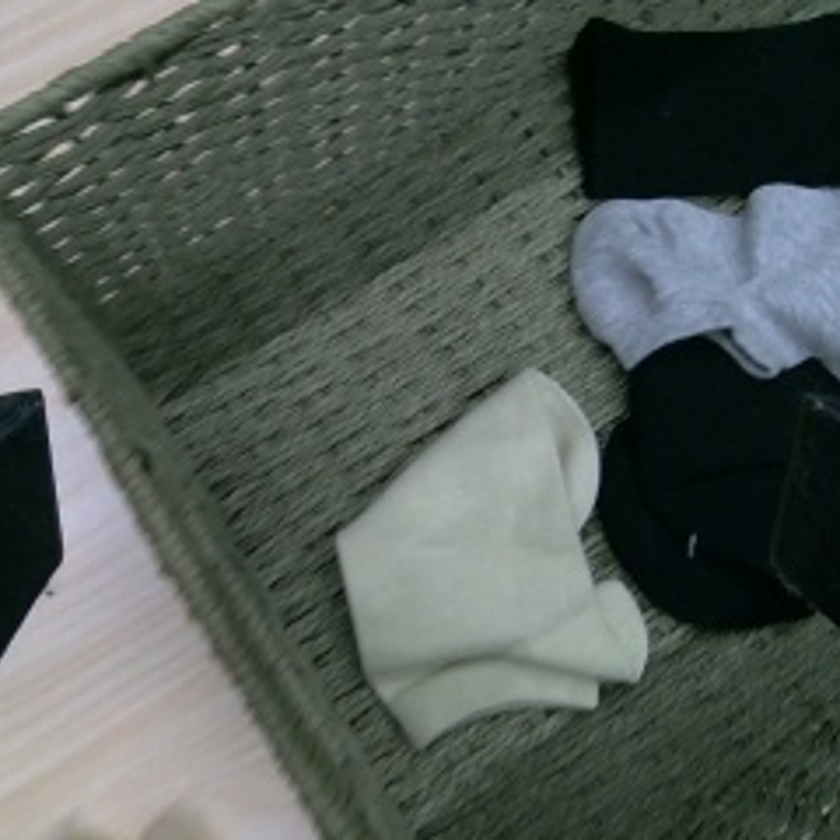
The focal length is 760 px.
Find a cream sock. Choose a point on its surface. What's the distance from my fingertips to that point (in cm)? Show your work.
Where the fingertips would meet: at (431, 434), depth ≈ 11.2 cm
Cream sock: at (488, 561), depth ≈ 24.9 cm
Forward = object depth - fingertip depth = 24.9 - 11.2 = 13.7 cm
Right of the fingertips ≈ 3.1 cm
Down from the fingertips ≈ 4.4 cm
Total distance = √(forward² + right² + down²) = √(13.7² + 3.1² + 4.4²) = 14.7 cm
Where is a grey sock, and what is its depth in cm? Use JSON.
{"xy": [831, 292], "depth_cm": 26.2}
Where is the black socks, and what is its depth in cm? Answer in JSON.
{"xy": [743, 106], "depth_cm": 29.9}
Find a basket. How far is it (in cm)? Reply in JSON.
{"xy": [148, 211], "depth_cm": 23.5}
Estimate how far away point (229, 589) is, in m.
0.179
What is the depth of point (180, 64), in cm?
19.4
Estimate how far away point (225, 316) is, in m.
0.286
